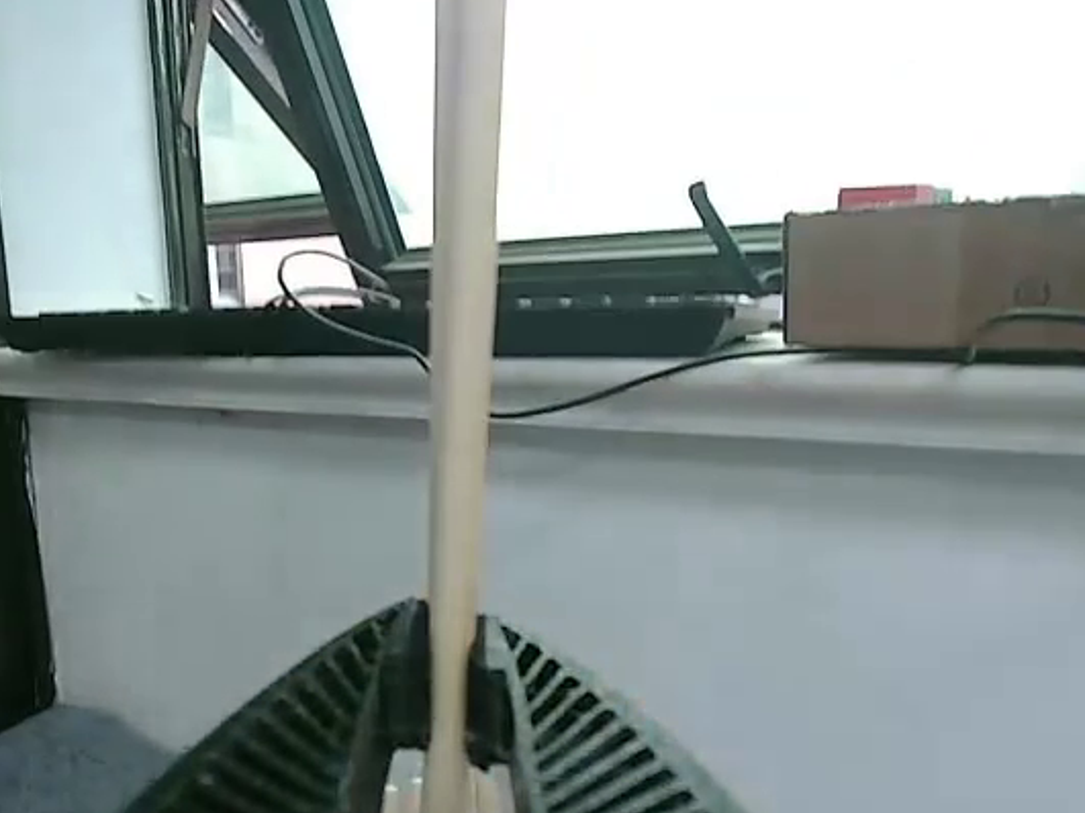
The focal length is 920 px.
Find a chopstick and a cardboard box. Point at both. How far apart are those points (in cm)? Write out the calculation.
Chopstick: at (460, 333), depth ≈ 11.3 cm
Cardboard box: at (963, 272), depth ≈ 30.6 cm
Gap across the image ≈ 16.4 cm
Depth gap = 30.6 − 11.3 = 19.3 cm
Total distance = √(gap across the image² + depth gap²) = √(16.4² + 19.3²) = 25.3 cm
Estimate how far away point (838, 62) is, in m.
0.650
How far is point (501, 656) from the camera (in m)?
0.119
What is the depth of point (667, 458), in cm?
41.0
